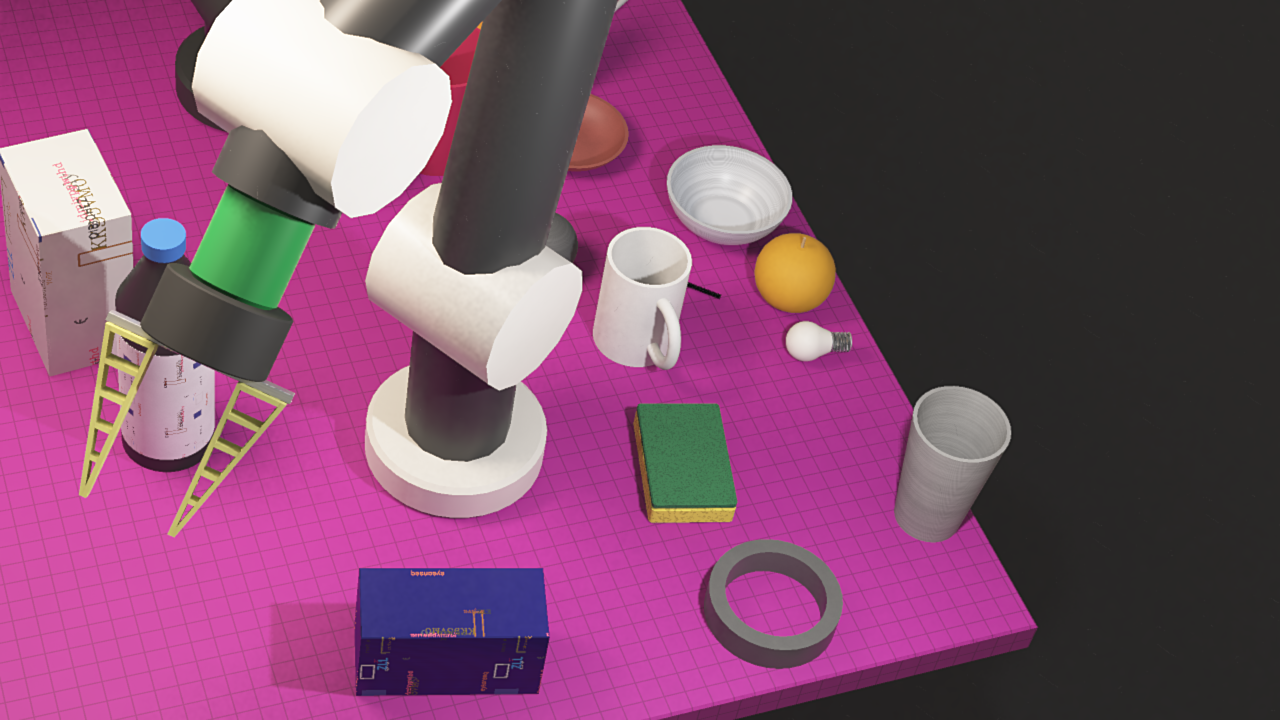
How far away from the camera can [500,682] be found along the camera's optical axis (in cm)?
154.5

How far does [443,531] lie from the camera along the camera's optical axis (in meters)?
1.65

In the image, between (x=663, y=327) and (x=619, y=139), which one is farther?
(x=619, y=139)

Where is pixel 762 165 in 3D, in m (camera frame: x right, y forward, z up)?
(0.106, 1.917, 0.169)

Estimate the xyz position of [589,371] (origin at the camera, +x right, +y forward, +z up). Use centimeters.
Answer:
(-4.1, 177.4, -0.9)

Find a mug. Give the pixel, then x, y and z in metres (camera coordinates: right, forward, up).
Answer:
(640, 309), at (0.000, 1.735, 0.040)

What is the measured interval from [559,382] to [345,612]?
28.2cm

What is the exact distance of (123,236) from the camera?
5.315ft

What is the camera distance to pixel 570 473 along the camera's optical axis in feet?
5.58

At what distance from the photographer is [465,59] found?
6.187 feet

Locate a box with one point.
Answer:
[450, 631]

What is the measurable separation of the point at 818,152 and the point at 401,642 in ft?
6.34

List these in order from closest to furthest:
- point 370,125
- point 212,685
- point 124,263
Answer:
point 370,125
point 212,685
point 124,263

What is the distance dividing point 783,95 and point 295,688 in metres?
2.01

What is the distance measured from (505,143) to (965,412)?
44.7 centimetres

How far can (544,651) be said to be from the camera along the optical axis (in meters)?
1.52

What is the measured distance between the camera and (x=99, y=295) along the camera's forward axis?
165.3 cm

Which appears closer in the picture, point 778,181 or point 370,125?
point 370,125

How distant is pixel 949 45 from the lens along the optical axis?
3.53 meters
